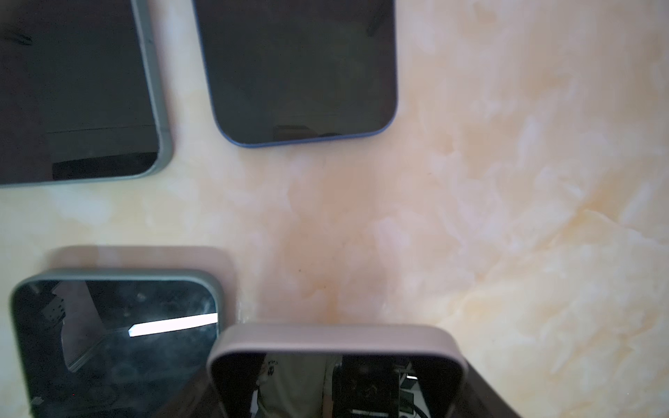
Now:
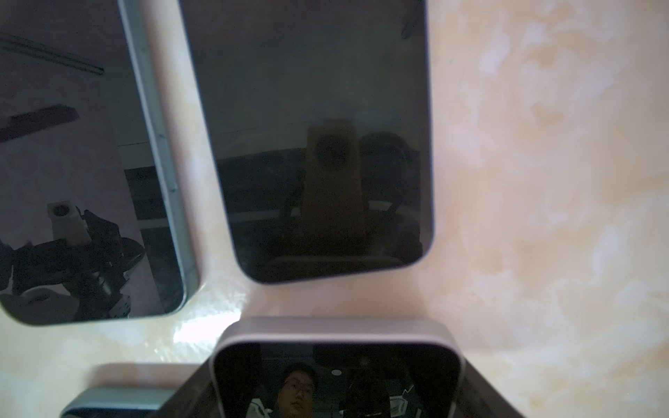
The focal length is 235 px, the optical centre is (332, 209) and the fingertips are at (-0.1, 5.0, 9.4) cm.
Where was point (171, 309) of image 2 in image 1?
[143, 168]
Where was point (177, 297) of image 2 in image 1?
[151, 154]
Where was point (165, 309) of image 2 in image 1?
[136, 167]
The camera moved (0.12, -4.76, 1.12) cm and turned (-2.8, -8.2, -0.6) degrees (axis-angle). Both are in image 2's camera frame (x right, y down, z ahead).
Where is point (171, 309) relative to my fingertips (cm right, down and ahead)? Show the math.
Same point in image 1: (143, 168)
Lens distortion: small
Corrected for the turn = (143, 168) rotated by (2.8, 8.2, 0.6) degrees = (192, 159)
Shift in y = 159 - 309 = -150 px
Pixels from centre = 159 - 209 = -50 px
Depth = (focal length × move down - pixels from centre × move ahead) / shift = (235 × (-4.76) - (-50) × 1.12) / (-150) = (-1118.6 - (-56)) / (-150) = -1062.6 / (-150) = 7.1 cm
Right of the camera ≈ -4.9 cm
Down from the camera ≈ 2.8 cm
From the fingertips = (right, down, depth) - fingertips = (-4.9, 2.8, 7.1) - (-0.1, 5.0, 9.4) = (-4.8, -2.2, -2.3) cm
Between the fingers? no
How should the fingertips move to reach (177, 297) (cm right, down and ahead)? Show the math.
Same point in image 1: (151, 154)
Lens distortion: small
Corrected for the turn = (151, 154) rotated by (2.8, 8.2, 0.6) degrees = (198, 146)
Shift in y = 146 - 297 = -151 px
Pixels from centre = 146 - 209 = -63 px
Depth = (focal length × move down - pixels from centre × move ahead) / shift = (235 × (-4.76) - (-63) × 1.12) / (-151) = (-1118.6 - (-70.56)) / (-151) = -1048.04 / (-151) = 6.9 cm
Right of the camera ≈ -4.6 cm
Down from the camera ≈ 2.4 cm
From the fingertips = (right, down, depth) - fingertips = (-4.6, 2.4, 6.9) - (-0.1, 5.0, 9.4) = (-4.5, -2.6, -2.5) cm
Between the fingers? no
